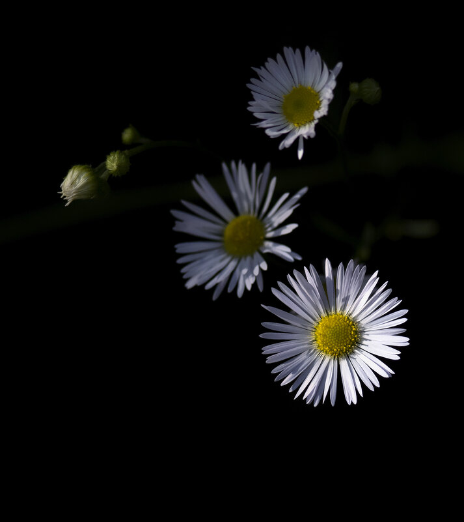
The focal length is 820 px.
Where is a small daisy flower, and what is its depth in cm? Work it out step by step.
Location: (333, 332)
Edges: (281, 383), (386, 283)
Size in pixels = √((386 - 281)² + (383 - 283)²) = 145 px
Physical size ≈ 2.0 cm
Distance from the camera = focal length · physical size / size in pixels = 820 · 2.0 / 145 = 11.3 cm
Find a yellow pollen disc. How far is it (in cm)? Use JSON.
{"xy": [336, 335], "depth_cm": 11.1}
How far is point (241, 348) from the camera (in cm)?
13.8
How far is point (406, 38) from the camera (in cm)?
13.8
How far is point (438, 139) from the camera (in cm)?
14.1
